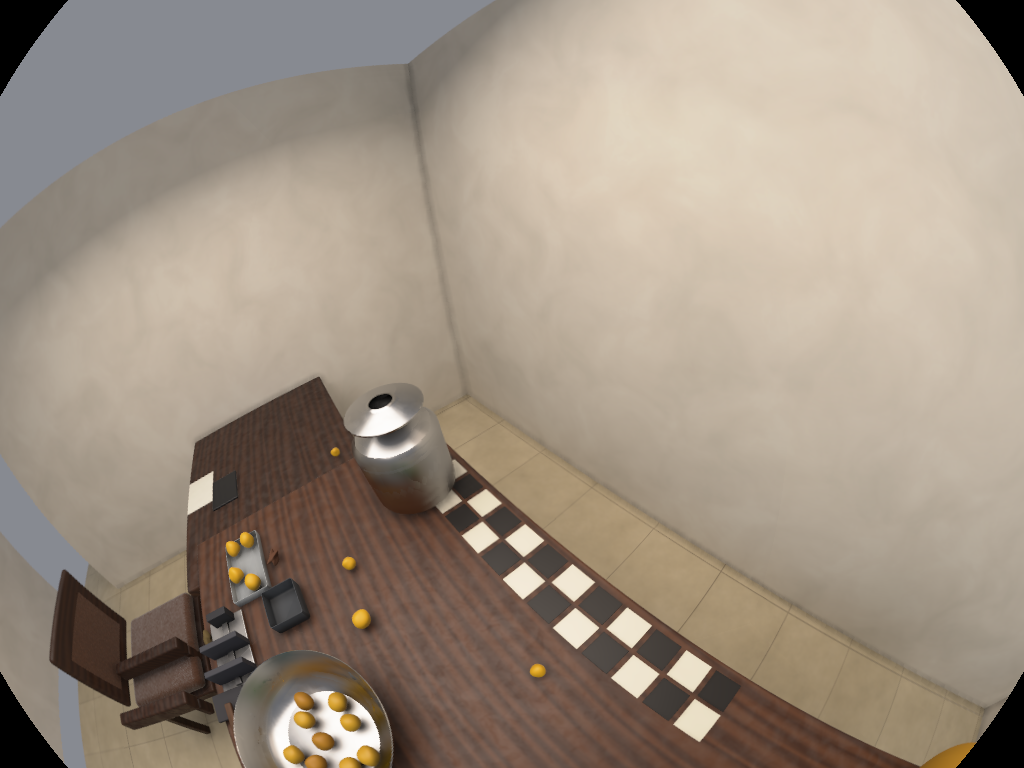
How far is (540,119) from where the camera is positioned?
1.173 m

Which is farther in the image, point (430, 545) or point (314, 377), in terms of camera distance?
point (314, 377)

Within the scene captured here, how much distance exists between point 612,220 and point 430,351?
5.732 ft

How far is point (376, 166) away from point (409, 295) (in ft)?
2.981

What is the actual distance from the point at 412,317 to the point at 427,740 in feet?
7.661

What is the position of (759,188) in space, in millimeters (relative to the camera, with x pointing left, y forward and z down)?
(-703, 724, -555)

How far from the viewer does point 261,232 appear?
4.963ft

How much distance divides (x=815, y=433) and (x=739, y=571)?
3.026ft

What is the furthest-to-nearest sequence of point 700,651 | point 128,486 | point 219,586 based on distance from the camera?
point 128,486
point 219,586
point 700,651

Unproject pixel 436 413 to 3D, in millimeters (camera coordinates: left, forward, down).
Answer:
(607, 2795, 237)

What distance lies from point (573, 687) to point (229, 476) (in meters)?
1.709

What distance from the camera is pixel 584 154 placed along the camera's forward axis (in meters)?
1.124

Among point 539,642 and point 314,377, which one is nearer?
point 539,642

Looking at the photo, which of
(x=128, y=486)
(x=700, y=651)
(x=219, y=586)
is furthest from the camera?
(x=128, y=486)

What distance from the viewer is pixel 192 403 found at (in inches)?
60.21

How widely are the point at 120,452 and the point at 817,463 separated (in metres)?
3.549

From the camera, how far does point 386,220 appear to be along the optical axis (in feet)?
6.515

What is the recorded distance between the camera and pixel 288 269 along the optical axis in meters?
1.707

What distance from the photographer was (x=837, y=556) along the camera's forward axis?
0.869 metres

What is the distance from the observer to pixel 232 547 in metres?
0.902

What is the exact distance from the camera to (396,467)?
37.74 inches

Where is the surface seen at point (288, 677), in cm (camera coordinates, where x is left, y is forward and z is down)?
(57.7, 55.6, 75.7)

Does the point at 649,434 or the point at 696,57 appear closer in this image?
the point at 696,57
